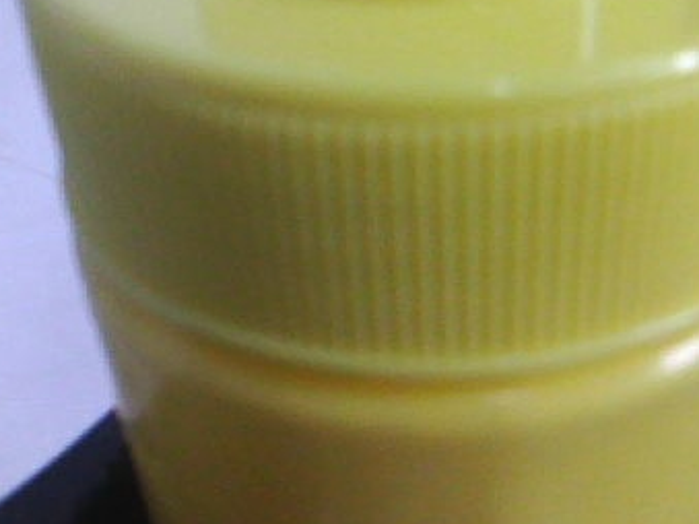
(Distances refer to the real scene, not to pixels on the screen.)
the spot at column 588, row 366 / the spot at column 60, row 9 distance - 0.04 m
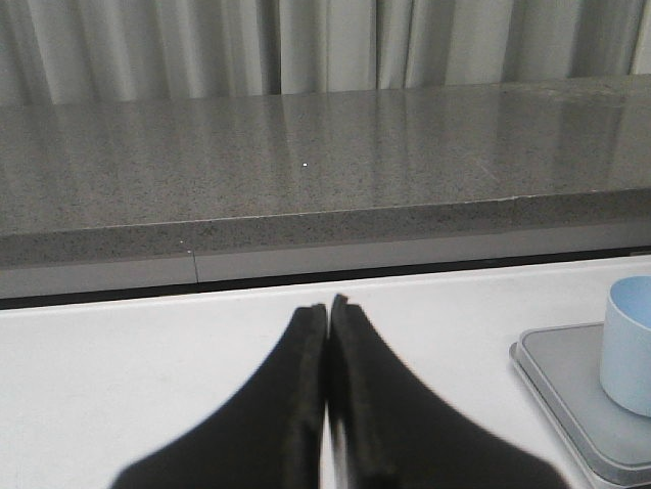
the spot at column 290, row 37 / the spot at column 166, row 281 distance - 0.68 m
